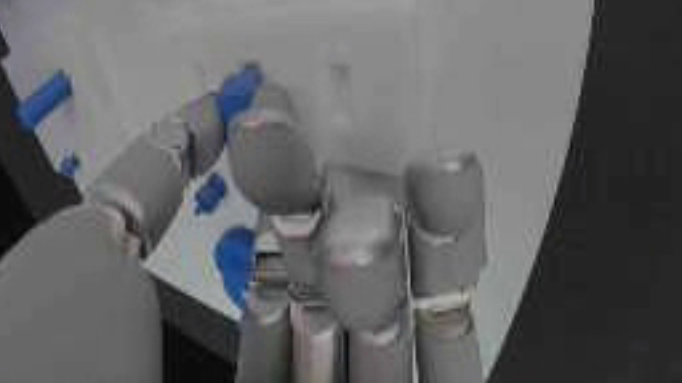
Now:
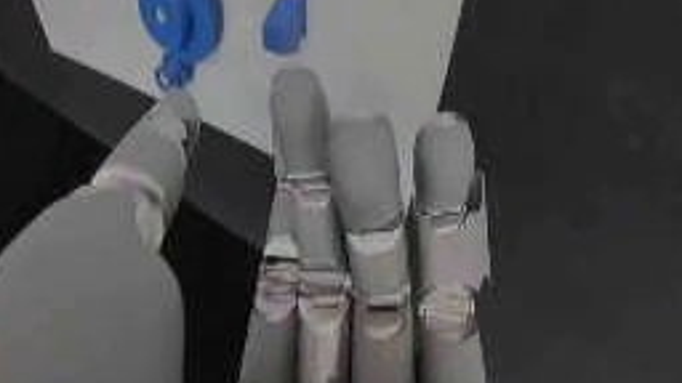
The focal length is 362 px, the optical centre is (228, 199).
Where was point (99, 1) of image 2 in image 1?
[176, 251]
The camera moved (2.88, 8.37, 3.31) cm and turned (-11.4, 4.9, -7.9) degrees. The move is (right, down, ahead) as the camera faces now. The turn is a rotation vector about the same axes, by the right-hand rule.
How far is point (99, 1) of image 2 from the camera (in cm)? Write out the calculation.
In image 1: (176, 251)
Lens distortion: too large to triangulate
Depth by eye ~ 23.2 cm
